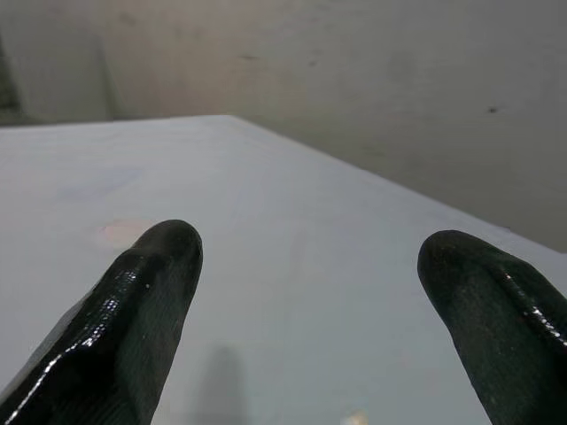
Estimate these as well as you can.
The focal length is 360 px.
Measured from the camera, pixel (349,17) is 0.767 meters away.
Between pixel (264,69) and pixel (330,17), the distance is 0.183 meters.
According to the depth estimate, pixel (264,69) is 0.840 meters from the camera.
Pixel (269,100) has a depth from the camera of 0.849 meters.
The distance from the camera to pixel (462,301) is 0.082 meters.
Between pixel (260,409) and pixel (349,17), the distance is 0.801 meters.
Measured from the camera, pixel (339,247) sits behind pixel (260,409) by 0.150 meters.
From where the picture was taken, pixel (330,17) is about 0.777 meters away.
